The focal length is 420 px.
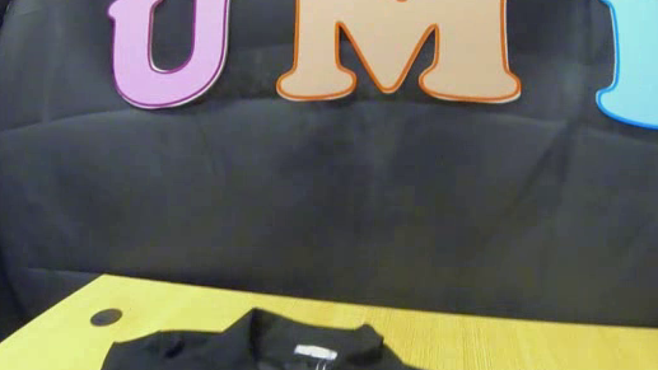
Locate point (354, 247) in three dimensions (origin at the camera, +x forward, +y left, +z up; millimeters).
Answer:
(647, -40, -109)

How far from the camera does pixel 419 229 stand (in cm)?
61.9

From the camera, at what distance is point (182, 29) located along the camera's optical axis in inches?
26.02

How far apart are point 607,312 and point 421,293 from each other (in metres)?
0.324

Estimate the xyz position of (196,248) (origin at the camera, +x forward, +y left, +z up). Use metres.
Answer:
(0.712, 0.234, -0.115)

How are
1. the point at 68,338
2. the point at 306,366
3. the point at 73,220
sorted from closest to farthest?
the point at 306,366
the point at 68,338
the point at 73,220

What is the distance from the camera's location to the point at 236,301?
24.40 inches

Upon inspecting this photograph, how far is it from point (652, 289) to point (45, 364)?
0.931 metres

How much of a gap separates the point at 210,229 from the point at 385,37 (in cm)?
44.6

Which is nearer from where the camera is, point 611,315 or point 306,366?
point 306,366

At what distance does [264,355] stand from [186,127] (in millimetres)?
450

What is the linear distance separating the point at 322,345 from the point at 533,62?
1.738ft

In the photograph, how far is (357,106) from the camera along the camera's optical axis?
614 millimetres

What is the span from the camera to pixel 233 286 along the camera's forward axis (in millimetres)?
708

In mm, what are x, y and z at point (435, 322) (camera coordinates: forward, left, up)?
(550, -153, -216)

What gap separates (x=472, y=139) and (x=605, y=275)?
1.054 ft

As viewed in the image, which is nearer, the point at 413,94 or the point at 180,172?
the point at 413,94

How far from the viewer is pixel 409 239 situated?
0.625 metres

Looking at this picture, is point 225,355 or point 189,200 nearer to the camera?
point 225,355

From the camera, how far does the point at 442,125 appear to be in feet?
1.939

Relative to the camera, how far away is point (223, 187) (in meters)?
0.682

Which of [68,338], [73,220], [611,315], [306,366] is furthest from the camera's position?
[73,220]

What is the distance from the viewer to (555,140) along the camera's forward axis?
1.822 ft
